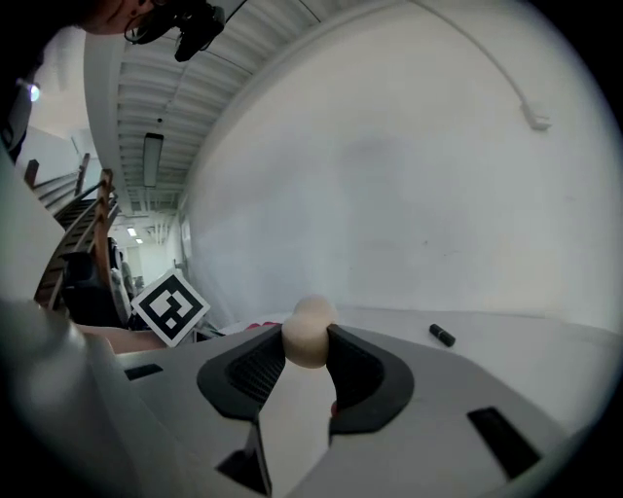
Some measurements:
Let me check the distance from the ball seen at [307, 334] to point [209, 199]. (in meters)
1.635 meters
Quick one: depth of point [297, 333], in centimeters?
9.5 centimeters
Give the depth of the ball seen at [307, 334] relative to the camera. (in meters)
0.094 meters
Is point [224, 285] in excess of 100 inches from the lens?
no
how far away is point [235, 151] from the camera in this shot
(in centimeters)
90.8 centimeters
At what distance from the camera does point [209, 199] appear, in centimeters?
125.9 centimeters
